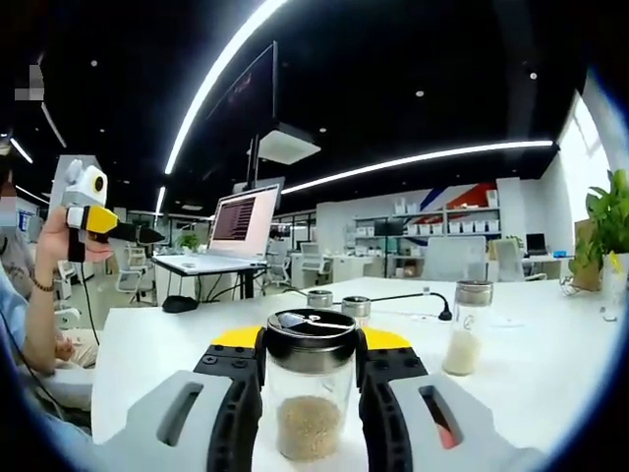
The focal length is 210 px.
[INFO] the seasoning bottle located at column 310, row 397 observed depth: 9.1 cm.
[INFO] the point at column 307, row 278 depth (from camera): 396.1 cm.
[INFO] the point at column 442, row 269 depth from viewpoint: 119.3 cm.
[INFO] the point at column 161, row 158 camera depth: 316.5 cm.
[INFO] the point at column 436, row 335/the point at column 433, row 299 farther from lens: The point at column 433, row 299.
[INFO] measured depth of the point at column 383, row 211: 523.2 cm.
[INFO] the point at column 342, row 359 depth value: 9.3 cm.
